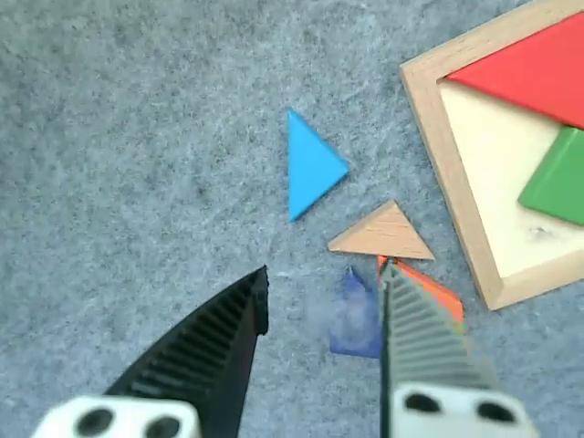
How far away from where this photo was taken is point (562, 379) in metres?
0.220

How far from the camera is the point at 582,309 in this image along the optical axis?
0.661 feet

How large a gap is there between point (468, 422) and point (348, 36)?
132 mm

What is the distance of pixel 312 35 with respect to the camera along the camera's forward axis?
15.3 cm

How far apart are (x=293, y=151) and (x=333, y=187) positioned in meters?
0.025

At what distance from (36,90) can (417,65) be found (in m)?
0.147

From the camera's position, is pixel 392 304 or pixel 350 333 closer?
pixel 392 304

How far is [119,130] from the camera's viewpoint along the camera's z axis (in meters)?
0.168

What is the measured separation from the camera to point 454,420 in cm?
7.0

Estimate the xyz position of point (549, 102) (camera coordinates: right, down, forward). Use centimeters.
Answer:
(9.5, -4.3, 15.3)

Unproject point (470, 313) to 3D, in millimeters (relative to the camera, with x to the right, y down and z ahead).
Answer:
(88, 47, 205)

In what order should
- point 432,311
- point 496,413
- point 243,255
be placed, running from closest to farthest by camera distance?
point 496,413 → point 432,311 → point 243,255

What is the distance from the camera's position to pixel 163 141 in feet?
0.558

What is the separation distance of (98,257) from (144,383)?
0.417ft

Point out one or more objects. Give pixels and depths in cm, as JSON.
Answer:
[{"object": "light blue triangle", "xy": [313, 167], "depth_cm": 16.5}]

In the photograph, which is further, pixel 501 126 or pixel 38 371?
pixel 38 371

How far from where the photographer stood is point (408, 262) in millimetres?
193

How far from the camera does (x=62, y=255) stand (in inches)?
7.61
